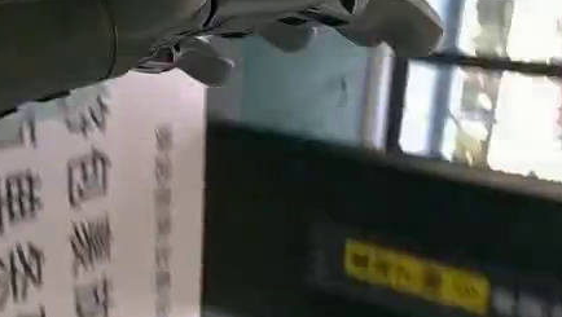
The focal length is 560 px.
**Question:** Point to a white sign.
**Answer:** (80, 285)

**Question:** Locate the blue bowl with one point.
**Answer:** The camera can't see the blue bowl from here.

